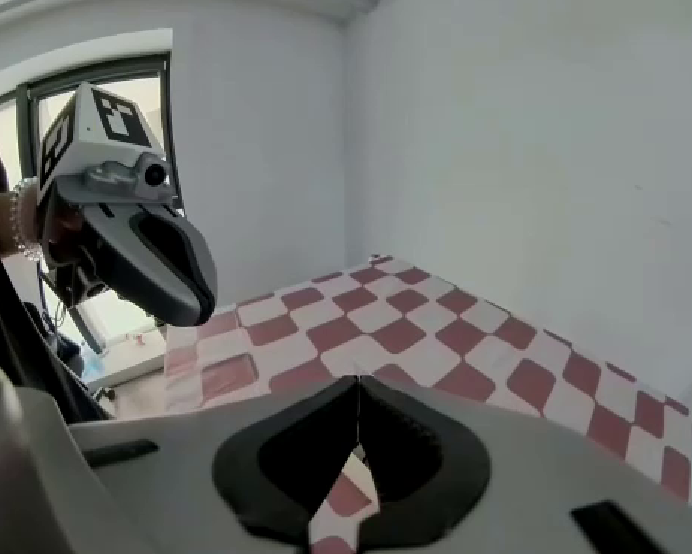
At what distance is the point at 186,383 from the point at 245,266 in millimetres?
1184

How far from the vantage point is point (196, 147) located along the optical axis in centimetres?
94.3

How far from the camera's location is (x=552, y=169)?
588 mm

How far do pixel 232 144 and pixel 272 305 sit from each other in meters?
1.079

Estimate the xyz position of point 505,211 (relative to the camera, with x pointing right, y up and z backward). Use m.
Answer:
(0.671, 0.271, -0.793)

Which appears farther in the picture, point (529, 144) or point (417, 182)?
point (417, 182)

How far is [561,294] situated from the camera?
0.700 metres

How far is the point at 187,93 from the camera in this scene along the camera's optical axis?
2.606ft

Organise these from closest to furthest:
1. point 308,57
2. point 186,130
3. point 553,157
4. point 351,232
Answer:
1. point 553,157
2. point 186,130
3. point 308,57
4. point 351,232

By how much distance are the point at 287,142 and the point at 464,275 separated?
4.178 feet

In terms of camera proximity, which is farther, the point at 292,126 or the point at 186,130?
the point at 292,126

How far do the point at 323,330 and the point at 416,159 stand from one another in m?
1.049

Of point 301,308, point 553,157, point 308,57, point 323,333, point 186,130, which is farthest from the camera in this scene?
point 308,57

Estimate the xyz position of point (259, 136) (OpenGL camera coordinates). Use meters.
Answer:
(-0.506, 0.796, -1.113)

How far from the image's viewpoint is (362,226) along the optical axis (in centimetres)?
158.4

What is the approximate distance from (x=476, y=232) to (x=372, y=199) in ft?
2.327

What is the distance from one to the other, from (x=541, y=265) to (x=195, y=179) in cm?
169.1

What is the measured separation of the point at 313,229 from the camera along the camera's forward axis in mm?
1574

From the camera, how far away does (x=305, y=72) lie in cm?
108.1

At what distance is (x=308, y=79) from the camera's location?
1.114 meters

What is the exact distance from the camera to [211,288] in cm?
13.8

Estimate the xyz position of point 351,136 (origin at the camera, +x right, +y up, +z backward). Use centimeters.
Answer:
(3.3, 95.7, -136.9)

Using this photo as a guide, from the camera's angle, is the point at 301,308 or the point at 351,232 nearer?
the point at 301,308
